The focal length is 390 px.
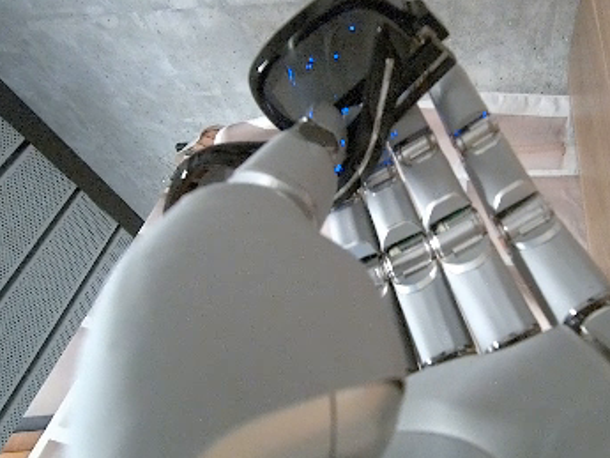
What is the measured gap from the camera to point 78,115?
1371mm

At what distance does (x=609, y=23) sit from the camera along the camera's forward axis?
0.480m

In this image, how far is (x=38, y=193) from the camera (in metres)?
1.454

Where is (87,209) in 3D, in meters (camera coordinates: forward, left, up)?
(1.579, 0.718, 0.053)

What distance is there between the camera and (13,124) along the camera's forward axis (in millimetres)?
1379

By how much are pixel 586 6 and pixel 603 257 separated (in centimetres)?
43.1

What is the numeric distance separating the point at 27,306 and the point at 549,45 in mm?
1604

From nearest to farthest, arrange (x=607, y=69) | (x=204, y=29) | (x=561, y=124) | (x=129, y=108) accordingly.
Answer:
(x=607, y=69)
(x=561, y=124)
(x=204, y=29)
(x=129, y=108)

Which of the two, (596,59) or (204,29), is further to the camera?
(204,29)

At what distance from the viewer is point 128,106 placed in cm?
127.4

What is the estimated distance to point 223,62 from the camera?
3.438 ft

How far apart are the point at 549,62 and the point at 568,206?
0.349m

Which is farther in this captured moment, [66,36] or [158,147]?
[158,147]

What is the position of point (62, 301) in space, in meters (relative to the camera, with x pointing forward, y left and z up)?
(1.525, 0.775, -0.231)

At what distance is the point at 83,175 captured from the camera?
1.548m

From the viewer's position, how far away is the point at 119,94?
1.245m

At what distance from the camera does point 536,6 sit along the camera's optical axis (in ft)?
2.288

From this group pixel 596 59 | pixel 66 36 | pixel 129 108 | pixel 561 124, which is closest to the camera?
pixel 596 59

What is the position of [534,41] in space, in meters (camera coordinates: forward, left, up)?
(0.743, -0.469, 0.355)

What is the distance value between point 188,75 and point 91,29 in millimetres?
219

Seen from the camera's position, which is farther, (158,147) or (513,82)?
(158,147)

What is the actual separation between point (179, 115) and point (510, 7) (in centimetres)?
90.1

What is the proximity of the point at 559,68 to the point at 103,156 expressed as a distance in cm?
138.5
